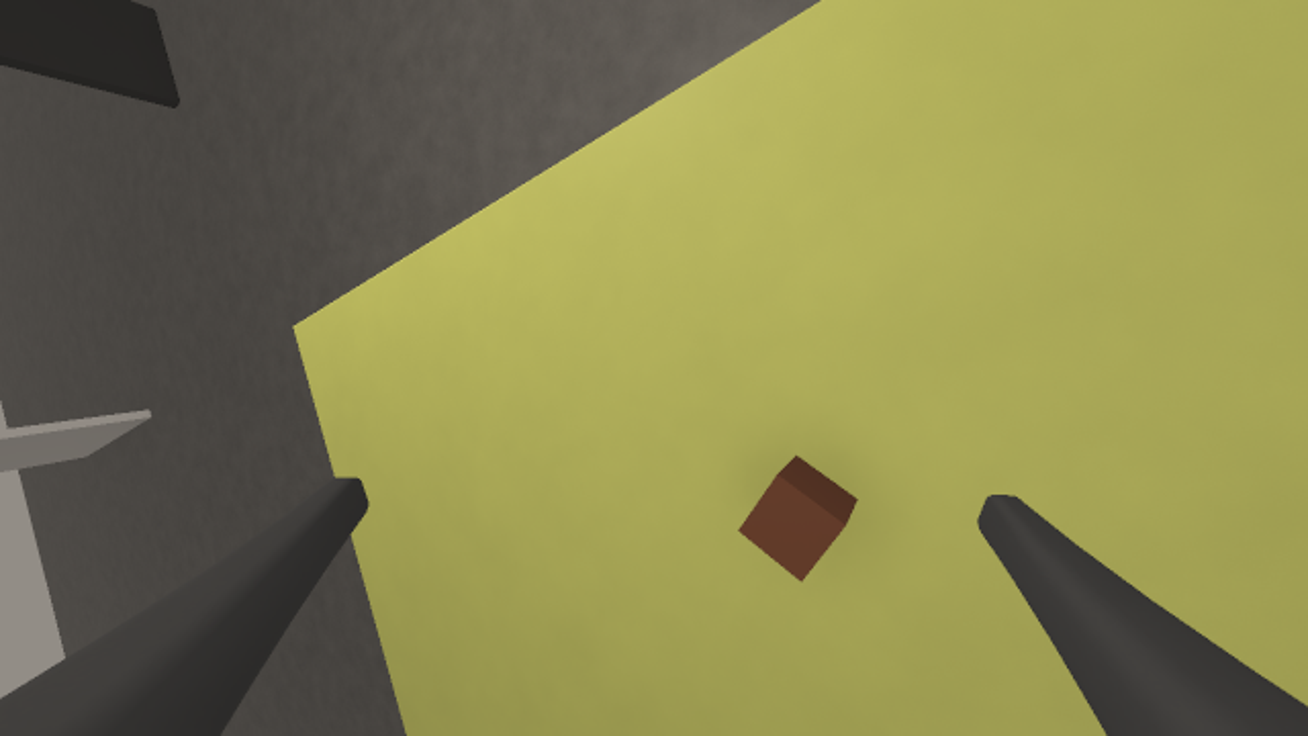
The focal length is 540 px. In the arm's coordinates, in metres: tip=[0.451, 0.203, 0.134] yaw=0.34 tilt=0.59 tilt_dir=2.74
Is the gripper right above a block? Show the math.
Block: pixel (798, 518)
Spot straight below the gripper: (857, 365)
Error right in the picture ≈ -0.018 m
Error up in the picture ≈ -0.072 m
Picture right, in the arm's axes = (cos(yaw), sin(yaw)) = (cos(0.34), sin(0.34)) = (0.943, 0.333)
Picture up, in the arm's axes = (-sin(yaw), cos(yaw)) = (-0.333, 0.943)
Move = error right × picture right + error up × picture up = -0.018 × (0.943, 0.333) + (-0.072) × (-0.333, 0.943) = (0.007, -0.074) m
Goal = tip + move = (0.451, 0.203) + (0.007, -0.074) = (0.458, 0.129) m
Distance to move = √(0.007² + (-0.074)²) = 0.074 m
Lined up (within 0.02 m)? 0.074 ≥ 0.02, so no
